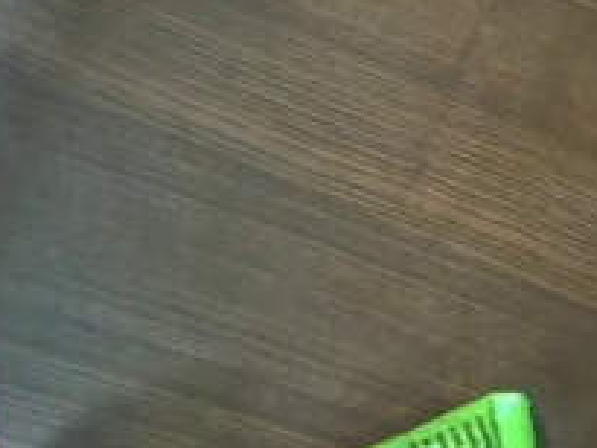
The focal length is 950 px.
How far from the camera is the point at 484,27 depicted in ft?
1.142

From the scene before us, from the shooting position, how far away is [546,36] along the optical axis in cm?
34.9

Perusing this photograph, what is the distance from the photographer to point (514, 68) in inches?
13.69

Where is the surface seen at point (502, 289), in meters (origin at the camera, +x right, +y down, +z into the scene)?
(0.075, 0.024, 0.342)

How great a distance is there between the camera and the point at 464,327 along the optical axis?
0.340 meters

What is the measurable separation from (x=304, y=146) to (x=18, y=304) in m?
0.111

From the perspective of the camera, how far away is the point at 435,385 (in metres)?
0.339

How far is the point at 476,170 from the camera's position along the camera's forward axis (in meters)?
0.344

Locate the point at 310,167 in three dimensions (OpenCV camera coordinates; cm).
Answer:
(0.5, -2.0, 34.2)

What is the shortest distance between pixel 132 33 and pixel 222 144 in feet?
0.159

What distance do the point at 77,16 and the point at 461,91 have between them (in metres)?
0.136

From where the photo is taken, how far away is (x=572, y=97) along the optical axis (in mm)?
348

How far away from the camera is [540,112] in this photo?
1.139 ft

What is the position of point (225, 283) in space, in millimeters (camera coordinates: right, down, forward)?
(-24, 21, 337)

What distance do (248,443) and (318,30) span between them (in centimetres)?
14.9

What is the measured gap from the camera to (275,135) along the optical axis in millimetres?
342

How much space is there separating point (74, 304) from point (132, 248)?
27 millimetres

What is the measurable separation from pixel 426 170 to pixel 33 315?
0.145 metres
